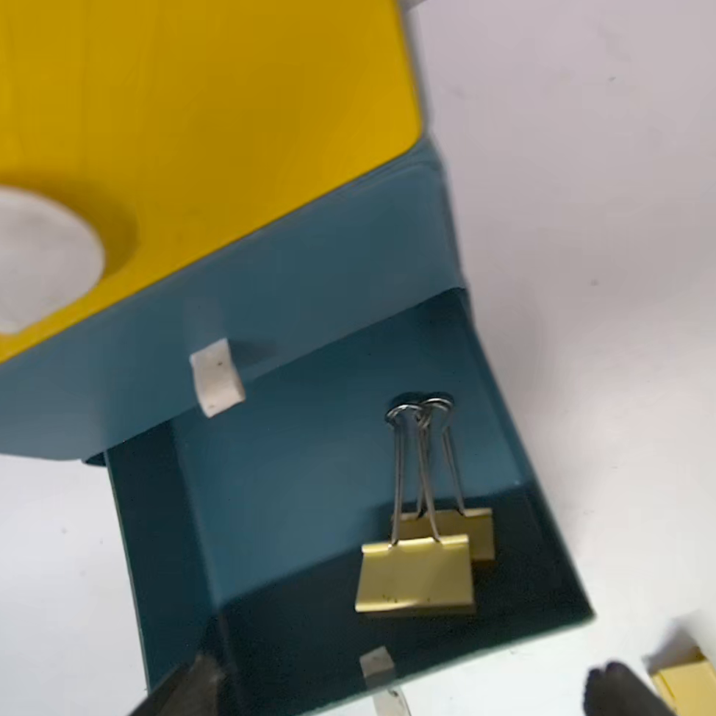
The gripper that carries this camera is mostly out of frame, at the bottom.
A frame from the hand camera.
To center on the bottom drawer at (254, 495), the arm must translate left.
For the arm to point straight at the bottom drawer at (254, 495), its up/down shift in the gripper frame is 79 millimeters down.
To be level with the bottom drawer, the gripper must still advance 164 millimeters.
